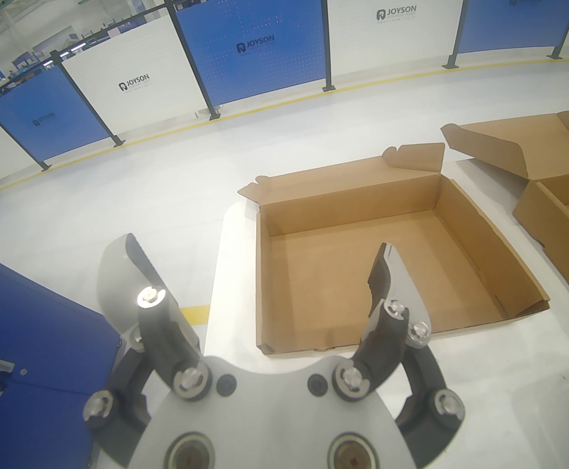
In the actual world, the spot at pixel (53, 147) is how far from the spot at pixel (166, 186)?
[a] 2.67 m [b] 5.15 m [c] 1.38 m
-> a
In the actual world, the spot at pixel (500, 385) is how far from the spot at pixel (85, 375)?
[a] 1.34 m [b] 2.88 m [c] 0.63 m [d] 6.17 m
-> a
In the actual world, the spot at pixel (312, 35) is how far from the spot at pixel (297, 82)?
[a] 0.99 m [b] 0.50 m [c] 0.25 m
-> b
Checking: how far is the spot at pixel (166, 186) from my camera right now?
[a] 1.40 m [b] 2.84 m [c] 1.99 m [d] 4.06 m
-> c
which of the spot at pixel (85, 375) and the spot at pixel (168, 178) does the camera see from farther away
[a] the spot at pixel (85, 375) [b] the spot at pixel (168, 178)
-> b
